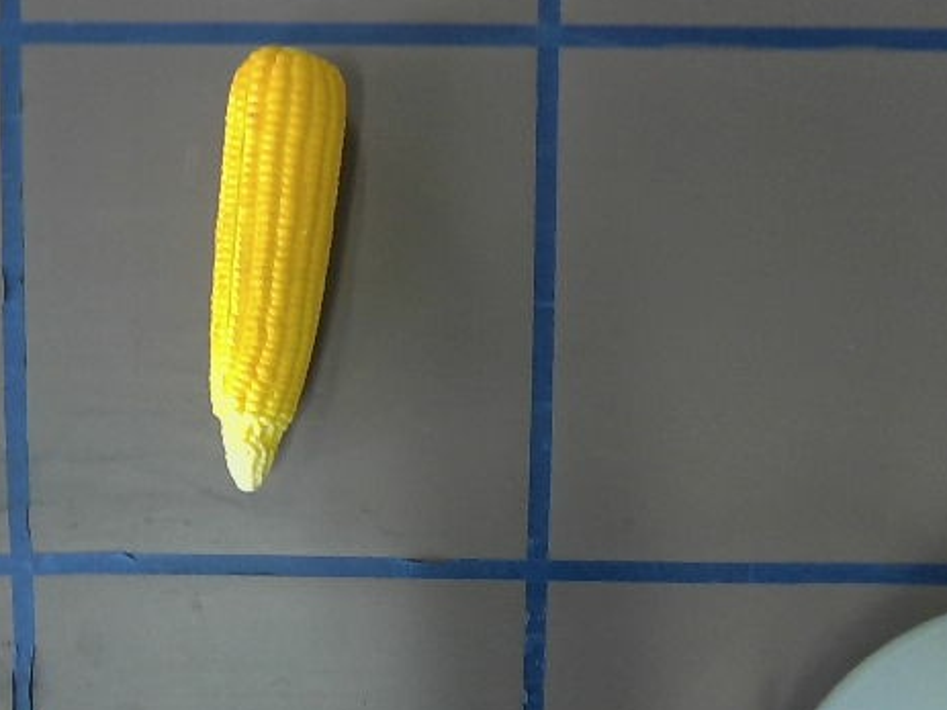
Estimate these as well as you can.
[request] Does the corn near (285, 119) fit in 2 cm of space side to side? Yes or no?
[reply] No.
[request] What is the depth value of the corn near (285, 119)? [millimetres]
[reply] Approximately 385 mm.
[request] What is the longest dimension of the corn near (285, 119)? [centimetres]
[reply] Approximately 18.6 cm.
